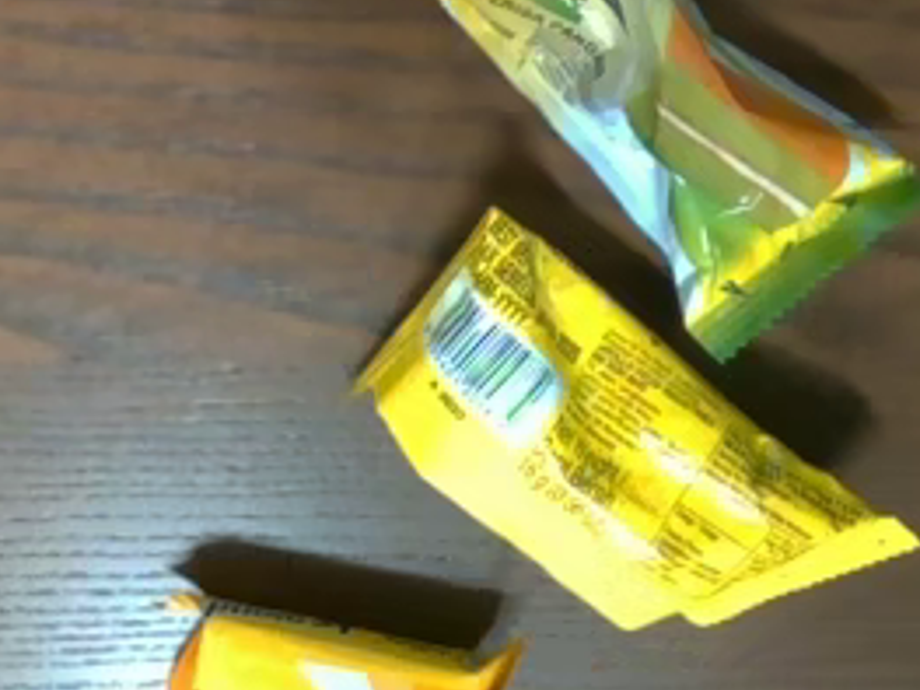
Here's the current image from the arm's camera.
[request] Which should a helper touch first if told to work through the objects from left to right in this photo, the green packet near (753, 180) or the yellow snack packet near (561, 425)?
[reply] The yellow snack packet.
[request] If the yellow snack packet near (561, 425) were spun around to face directly toward the green packet near (753, 180), which side of the picture would it be facing, left or right?
[reply] Right.
[request] Reading the image from its top edge downward, does the green packet near (753, 180) come after the yellow snack packet near (561, 425)?
[reply] No.
